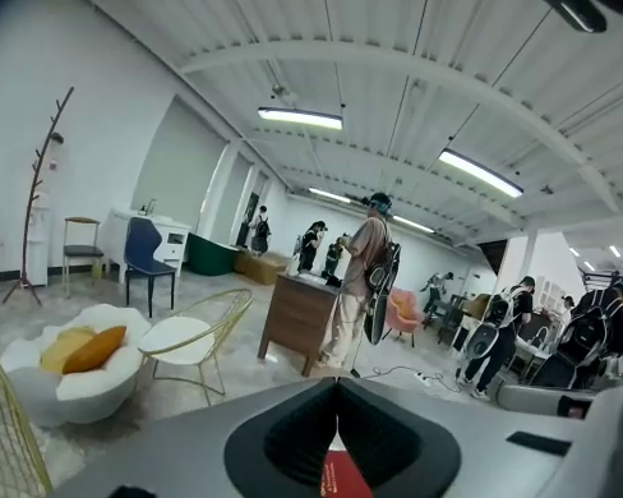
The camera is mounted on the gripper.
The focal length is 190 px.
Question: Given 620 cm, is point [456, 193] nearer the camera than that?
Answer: yep

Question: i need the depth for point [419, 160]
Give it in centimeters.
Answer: 258.8 cm, roughly.

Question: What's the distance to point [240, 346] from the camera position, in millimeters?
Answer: I'd say 1461 mm.

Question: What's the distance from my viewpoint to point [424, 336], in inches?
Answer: It's roughly 124.8 in from the lens.

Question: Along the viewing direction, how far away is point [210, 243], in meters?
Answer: Roughly 2.934 m from the viewpoint.

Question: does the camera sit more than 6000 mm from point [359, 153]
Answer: nope

